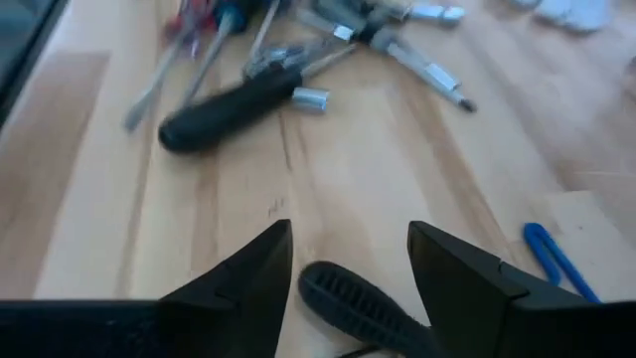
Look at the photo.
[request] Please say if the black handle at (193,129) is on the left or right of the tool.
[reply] left
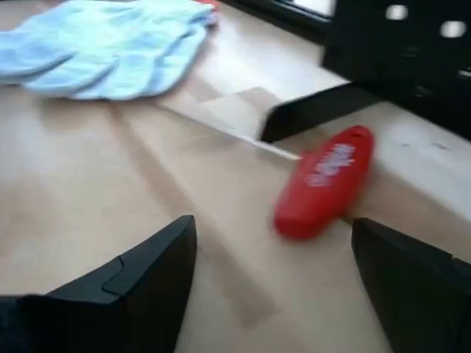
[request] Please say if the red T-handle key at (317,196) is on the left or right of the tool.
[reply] right
